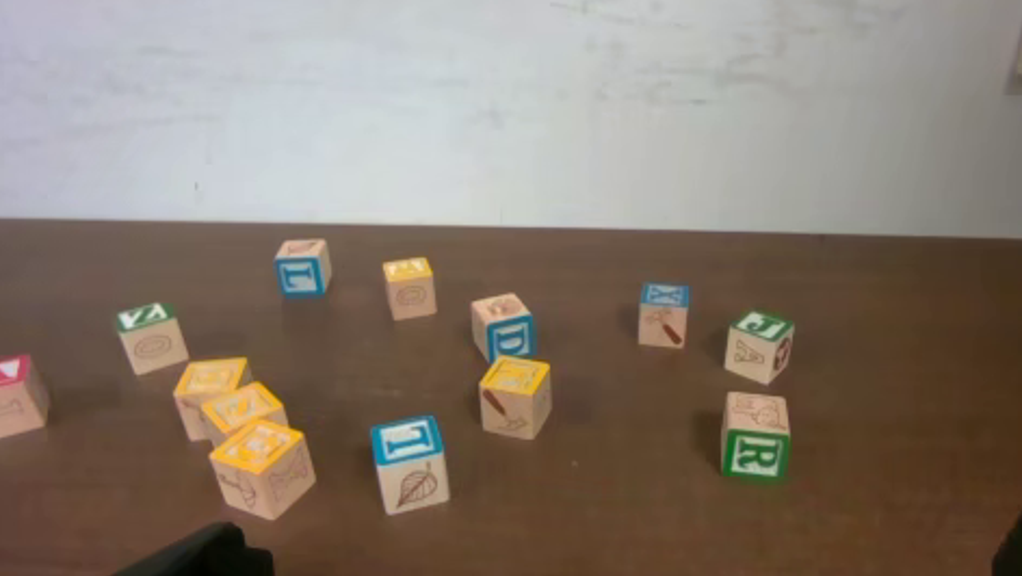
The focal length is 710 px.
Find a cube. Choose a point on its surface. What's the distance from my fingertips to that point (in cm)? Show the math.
Where the fingertips would meet: at (594, 567), depth ≈ 9.5 cm
Cube: at (263, 464), depth ≈ 31.4 cm
Forward = object depth - fingertip depth = 31.4 - 9.5 = 21.9 cm
Right of the fingertips ≈ -14.9 cm
Down from the fingertips ≈ 3.5 cm
Distance = sqrt(forward^2 + right^2 + down^2) = sqrt(21.9^2 + (-14.9)^2 + 3.5^2) = 26.7 cm
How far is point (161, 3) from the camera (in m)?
0.54
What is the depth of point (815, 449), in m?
0.38
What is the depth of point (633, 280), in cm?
54.5
